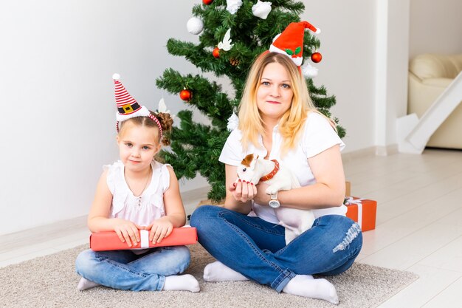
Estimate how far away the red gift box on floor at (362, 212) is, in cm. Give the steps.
Endpoints: (362, 198), (362, 231)
True span ~ 13.6 cm
Span in pixels = 231 - 198 = 33 px
Focal length ~ 590 px
Depth = focal length * true span / span in pixels = 590 * 13.6 / 33 = 243.2 cm
